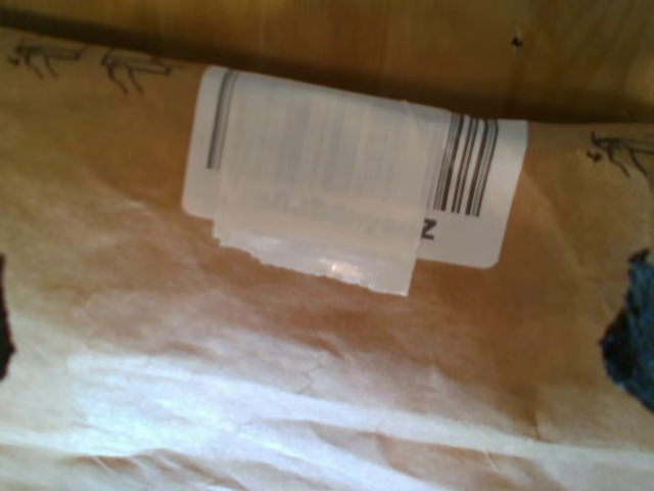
Distance, the barcode label at (353, 174) to pixel (191, 96)? A rough figure will do.
=> Roughly 4 cm in a straight line.
How much is the distance from pixel (540, 436) to pixel (348, 313)? A rough figure will do.
=> I'd say 6 cm.
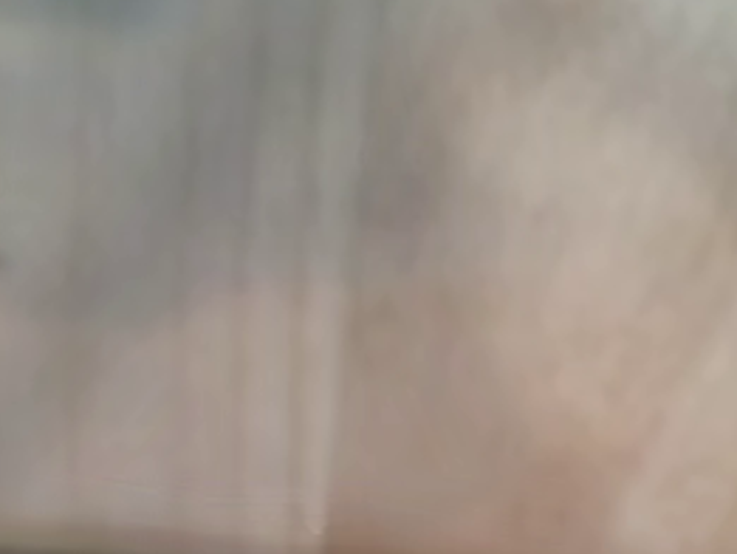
Distance, pixel (303, 459) to pixel (210, 264)? A rough figure will do.
=> Roughly 2 cm in a straight line.
How much is the distance from pixel (227, 459) to pixel (659, 173)? A rough figure will do.
=> I'd say 4 cm.
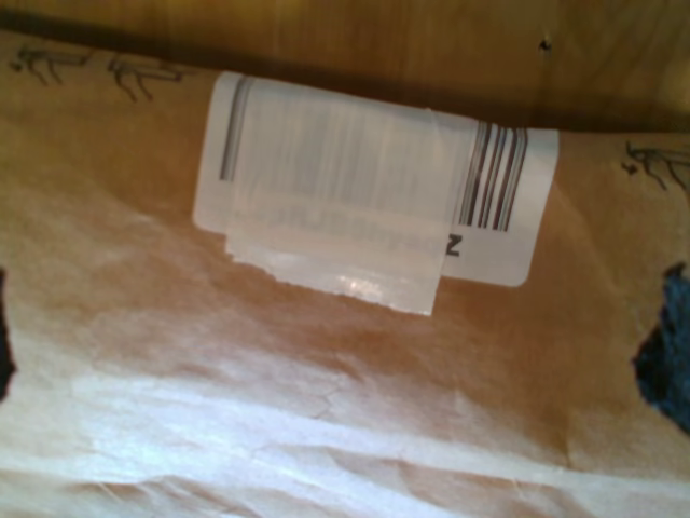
Distance, the white barcode label at (366, 205) to pixel (506, 241)? A rough figure will do.
=> Roughly 3 cm in a straight line.
How much is the distance from pixel (395, 38) to pixel (479, 338)? A rough figure will do.
=> I'd say 11 cm.
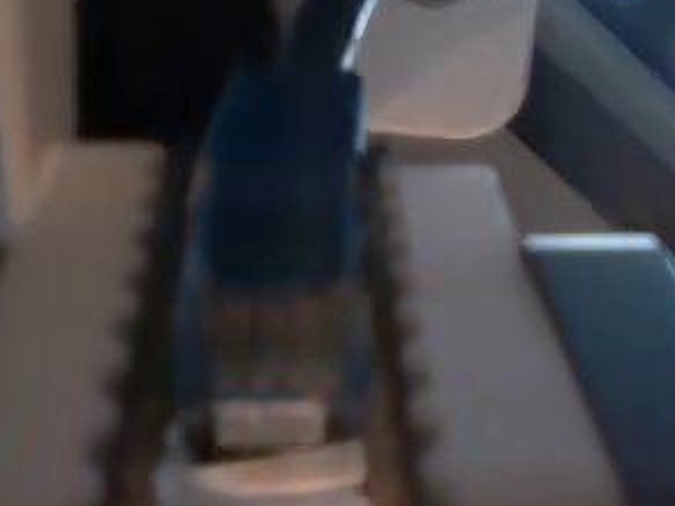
Distance, pixel (599, 123) to pixel (574, 77)? A rough figure will do.
=> Roughly 9 cm in a straight line.
How much is the distance from pixel (586, 181) to pixel (622, 21)? A rough figure will do.
=> I'd say 28 cm.
